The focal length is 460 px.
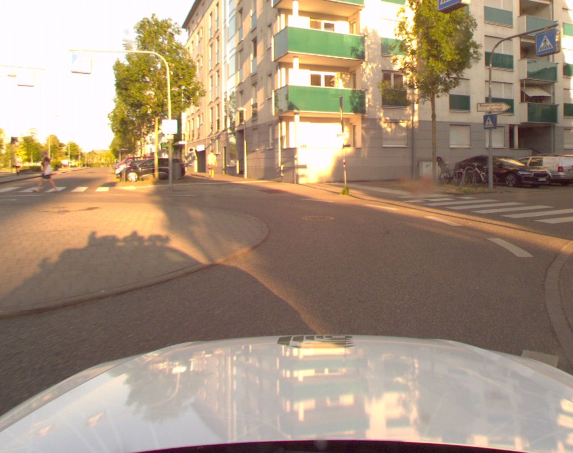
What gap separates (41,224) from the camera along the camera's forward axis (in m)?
10.8

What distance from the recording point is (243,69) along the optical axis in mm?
30272

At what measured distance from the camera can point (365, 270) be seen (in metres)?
6.54

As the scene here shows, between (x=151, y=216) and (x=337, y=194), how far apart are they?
8.40 meters

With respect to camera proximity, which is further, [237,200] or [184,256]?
[237,200]

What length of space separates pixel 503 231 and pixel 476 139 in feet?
65.0

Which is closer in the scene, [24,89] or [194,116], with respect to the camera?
[24,89]

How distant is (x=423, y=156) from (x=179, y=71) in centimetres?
1441

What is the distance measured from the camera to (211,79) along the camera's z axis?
40751mm

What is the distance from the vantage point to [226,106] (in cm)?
3662

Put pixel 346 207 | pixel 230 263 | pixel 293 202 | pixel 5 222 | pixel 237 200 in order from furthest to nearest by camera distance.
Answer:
pixel 237 200
pixel 293 202
pixel 346 207
pixel 5 222
pixel 230 263

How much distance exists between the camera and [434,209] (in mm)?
13490

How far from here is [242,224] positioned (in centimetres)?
1059

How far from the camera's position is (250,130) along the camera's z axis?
96.5 ft

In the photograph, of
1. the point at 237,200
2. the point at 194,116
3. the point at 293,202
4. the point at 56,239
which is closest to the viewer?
the point at 56,239

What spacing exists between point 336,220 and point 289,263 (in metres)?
4.69

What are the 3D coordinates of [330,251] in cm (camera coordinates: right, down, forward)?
(77, 39, 784)

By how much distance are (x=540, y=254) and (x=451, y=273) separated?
2.13 m

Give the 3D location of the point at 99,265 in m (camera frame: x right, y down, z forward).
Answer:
(-2.67, 0.52, 6.88)

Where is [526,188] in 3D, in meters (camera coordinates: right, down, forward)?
(11.05, -1.70, 20.51)

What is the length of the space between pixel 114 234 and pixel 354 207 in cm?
724

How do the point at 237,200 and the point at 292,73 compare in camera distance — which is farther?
the point at 292,73

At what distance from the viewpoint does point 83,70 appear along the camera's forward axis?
1911 cm
